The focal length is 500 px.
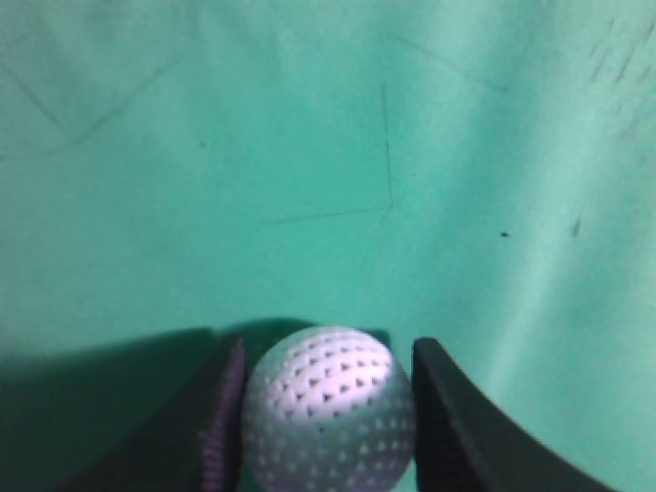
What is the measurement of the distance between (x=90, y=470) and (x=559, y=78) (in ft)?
0.42

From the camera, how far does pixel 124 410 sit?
134 millimetres

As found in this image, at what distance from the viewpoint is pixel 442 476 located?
8.6cm

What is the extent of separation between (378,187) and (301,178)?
0.02 m

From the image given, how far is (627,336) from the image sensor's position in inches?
5.70

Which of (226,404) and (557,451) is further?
(557,451)

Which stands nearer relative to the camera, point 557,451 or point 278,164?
point 278,164

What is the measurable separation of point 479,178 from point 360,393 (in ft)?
0.21

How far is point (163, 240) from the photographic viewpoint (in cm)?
12.4

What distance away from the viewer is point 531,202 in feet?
0.44

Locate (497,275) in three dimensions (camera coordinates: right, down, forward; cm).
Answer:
(4.6, 1.3, 13.8)

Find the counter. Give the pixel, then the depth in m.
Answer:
(338, 154), 0.125 m

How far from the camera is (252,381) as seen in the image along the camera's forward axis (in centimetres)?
10.5

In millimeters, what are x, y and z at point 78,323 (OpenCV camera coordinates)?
(-63, 24, 128)

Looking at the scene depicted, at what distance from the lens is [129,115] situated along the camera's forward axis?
0.385ft

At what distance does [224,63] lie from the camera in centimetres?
11.7

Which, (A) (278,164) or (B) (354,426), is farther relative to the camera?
(A) (278,164)

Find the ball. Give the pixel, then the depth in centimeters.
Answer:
(328, 418), 9.5 centimeters
